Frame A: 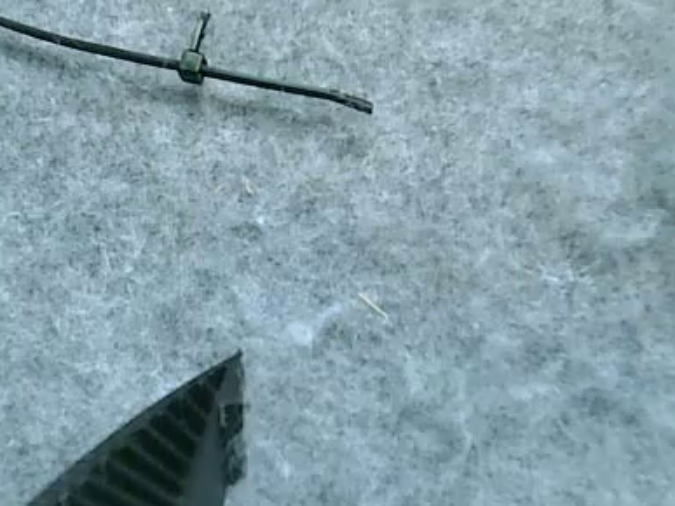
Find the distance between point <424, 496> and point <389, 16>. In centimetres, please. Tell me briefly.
My estimate is 8.6 centimetres.
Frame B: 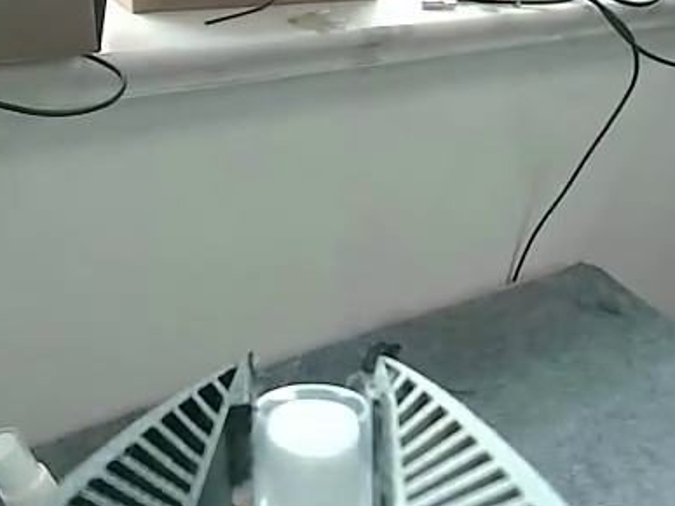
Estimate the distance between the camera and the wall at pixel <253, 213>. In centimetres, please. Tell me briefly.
Close to 55.2 centimetres.
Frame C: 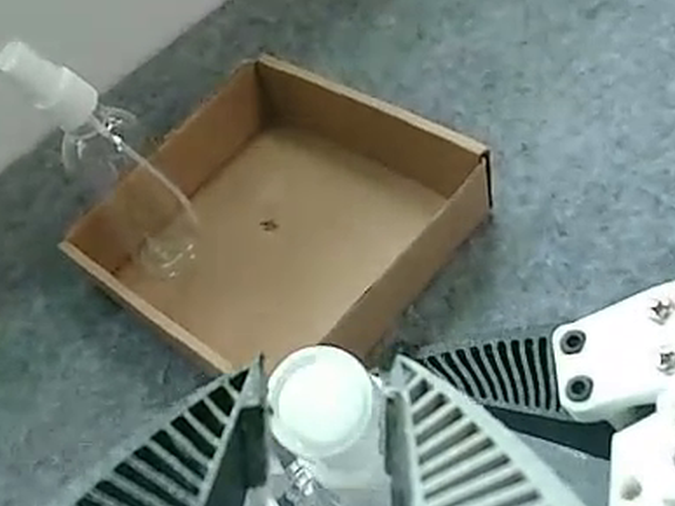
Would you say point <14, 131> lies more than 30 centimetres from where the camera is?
Yes.
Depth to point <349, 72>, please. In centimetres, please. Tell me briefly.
It's 47.6 centimetres away.
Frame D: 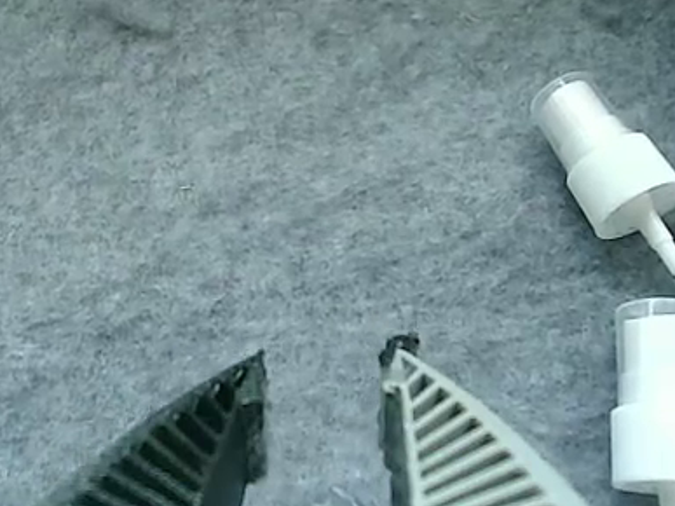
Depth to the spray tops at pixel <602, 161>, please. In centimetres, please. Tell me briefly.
I'd estimate 20.1 centimetres.
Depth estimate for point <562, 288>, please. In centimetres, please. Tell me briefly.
20.6 centimetres from the camera.
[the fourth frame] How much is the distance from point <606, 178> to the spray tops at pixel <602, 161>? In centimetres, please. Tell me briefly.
~0.5 centimetres
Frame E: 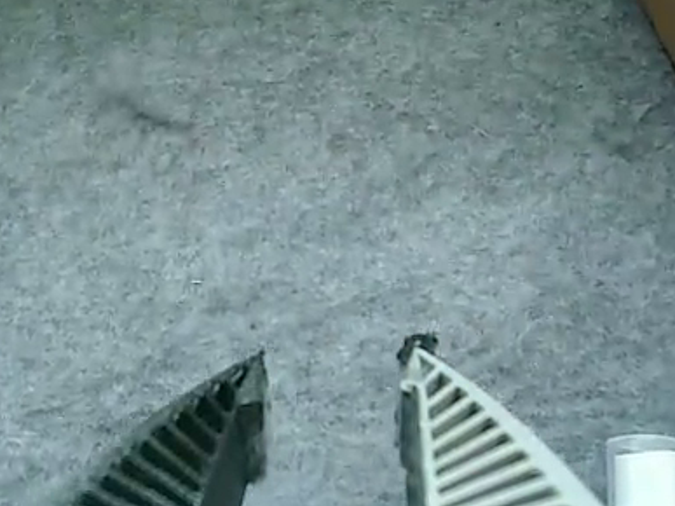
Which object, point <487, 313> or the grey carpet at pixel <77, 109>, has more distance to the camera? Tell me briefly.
The grey carpet at pixel <77, 109> lies farther out.
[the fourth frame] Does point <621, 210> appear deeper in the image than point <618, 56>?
No.
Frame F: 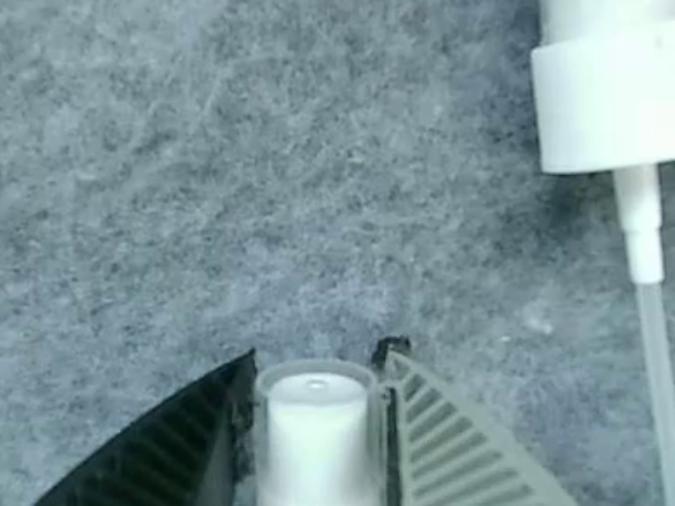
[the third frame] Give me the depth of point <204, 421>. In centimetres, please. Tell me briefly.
Somewhere near 11.9 centimetres.
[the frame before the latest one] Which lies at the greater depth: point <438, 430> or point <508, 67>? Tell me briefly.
Looks like point <508, 67>.
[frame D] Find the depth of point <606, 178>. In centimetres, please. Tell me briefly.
19.9 centimetres from the camera.
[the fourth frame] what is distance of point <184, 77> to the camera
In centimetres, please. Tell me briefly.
That's 24.9 centimetres.
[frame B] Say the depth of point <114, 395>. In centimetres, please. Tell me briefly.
Around 54.5 centimetres.
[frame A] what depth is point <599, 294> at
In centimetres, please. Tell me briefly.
I'd say 13.4 centimetres.
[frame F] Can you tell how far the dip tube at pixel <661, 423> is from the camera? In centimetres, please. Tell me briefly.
About 12.9 centimetres.
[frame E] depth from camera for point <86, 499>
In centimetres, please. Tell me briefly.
I'd estimate 9.4 centimetres.
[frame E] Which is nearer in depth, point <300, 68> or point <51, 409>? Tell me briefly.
Point <51, 409> is closer to the camera.
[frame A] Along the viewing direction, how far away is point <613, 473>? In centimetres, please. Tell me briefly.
The depth is 13.0 centimetres.
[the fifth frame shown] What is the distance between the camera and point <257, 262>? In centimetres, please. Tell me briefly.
That's 23.4 centimetres.
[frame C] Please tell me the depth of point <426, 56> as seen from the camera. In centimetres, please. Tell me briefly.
46.8 centimetres, roughly.
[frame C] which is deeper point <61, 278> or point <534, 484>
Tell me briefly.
The more distant is point <61, 278>.
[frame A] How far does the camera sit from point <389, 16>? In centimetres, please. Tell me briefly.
That's 14.7 centimetres.
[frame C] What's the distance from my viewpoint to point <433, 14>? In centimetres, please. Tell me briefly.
Maybe 48.8 centimetres.
